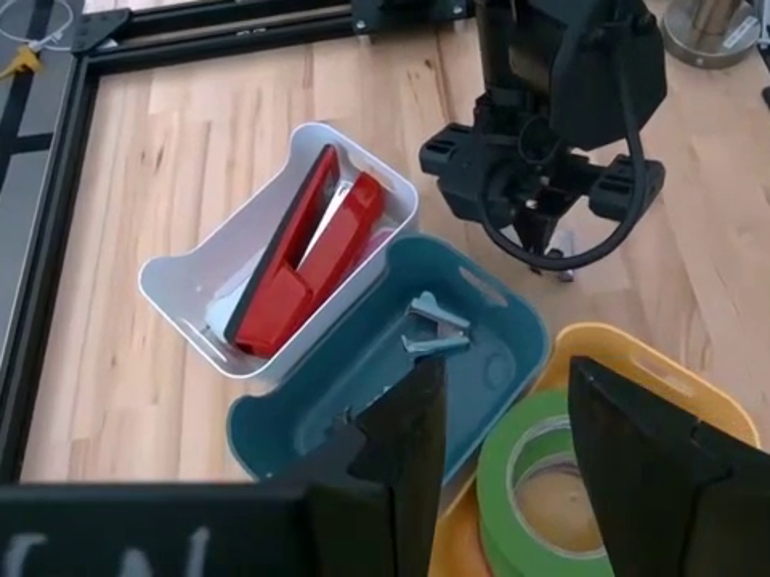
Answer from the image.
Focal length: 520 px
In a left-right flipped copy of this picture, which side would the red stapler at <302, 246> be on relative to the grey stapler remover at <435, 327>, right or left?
right
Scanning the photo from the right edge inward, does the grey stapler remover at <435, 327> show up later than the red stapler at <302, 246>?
no
